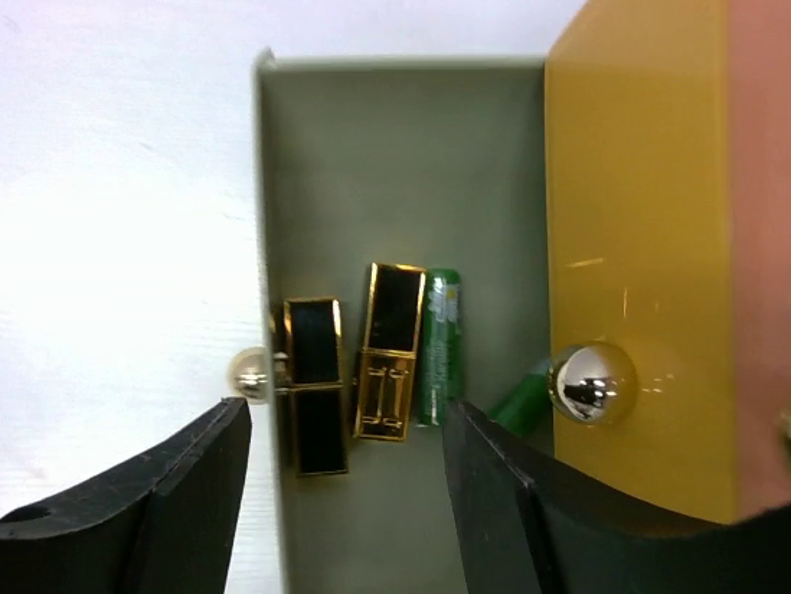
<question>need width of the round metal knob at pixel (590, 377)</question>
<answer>0.022 metres.</answer>
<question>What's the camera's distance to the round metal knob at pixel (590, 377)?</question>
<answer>0.146 metres.</answer>
